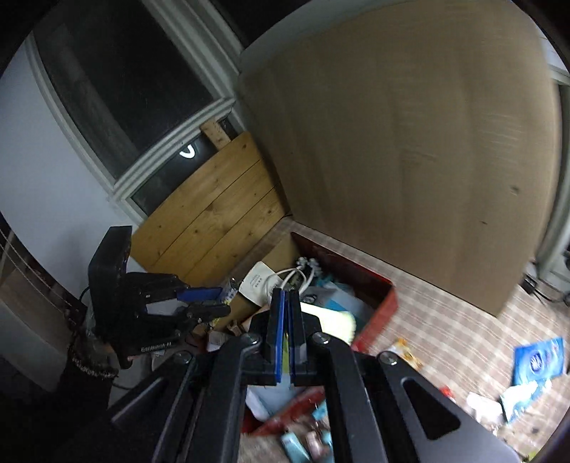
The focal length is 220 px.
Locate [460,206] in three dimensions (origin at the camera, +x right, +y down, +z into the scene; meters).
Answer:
(0.218, -0.039, 0.210)

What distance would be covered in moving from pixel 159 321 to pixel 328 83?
0.367 m

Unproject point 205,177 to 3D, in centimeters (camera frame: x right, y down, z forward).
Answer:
(-20.3, -15.0, 51.0)

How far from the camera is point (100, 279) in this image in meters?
0.134

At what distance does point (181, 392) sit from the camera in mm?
48

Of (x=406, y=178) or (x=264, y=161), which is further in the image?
(x=264, y=161)

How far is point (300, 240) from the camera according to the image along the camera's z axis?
440 millimetres

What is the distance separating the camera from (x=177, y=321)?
0.171 meters

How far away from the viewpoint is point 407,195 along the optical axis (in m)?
0.279

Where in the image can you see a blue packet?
(538, 360)

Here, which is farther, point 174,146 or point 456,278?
point 174,146

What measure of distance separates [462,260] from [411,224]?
0.330 feet

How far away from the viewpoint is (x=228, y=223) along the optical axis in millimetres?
575

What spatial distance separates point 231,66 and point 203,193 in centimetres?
35.5

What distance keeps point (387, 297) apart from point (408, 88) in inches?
10.18

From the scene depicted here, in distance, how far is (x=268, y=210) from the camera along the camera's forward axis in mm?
632

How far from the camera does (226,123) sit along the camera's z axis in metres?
0.535

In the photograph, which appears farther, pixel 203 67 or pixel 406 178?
pixel 203 67
